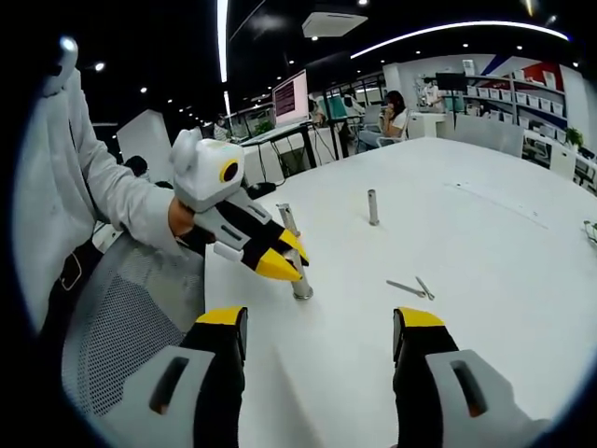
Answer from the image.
- What's the depth to the spot at (247, 291)? No need to be exact. Tell me briefly.
- Approximately 27 centimetres.
- Looking at this photo, is the spot at (270, 176) or the spot at (349, 334) farther from where the picture was taken? Answer in a sentence.
- The spot at (270, 176) is further.
- does the spot at (298, 107) sit further than 35 centimetres away from the lens
Write 1 for yes and 0 for no.
- 1
- What distance separates the spot at (254, 204) from the spot at (346, 185)? No need to be exact. Tell me briefly.
- Close to 34 centimetres.
- Need depth of the spot at (346, 185) from the camera. No need to be exact. Tell me briefly.
- Somewhere near 52 centimetres.
- Which one is more distant from the lens: the spot at (295, 348) or the spot at (254, 204)? Answer in a sentence.
- The spot at (254, 204) sits farther back.
- In the actual world, the spot at (349, 334) is how far from the spot at (298, 107)? No need to be exact. Answer in a sentence.
- That's roughly 88 centimetres.
